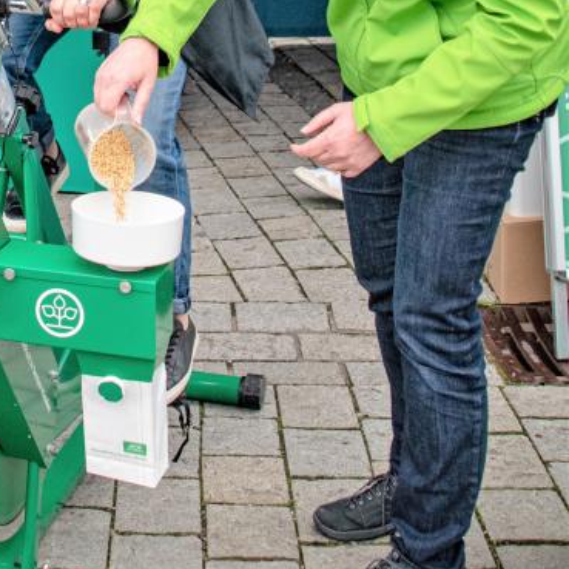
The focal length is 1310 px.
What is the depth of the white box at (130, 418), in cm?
241.2
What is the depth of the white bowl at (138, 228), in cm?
231.4
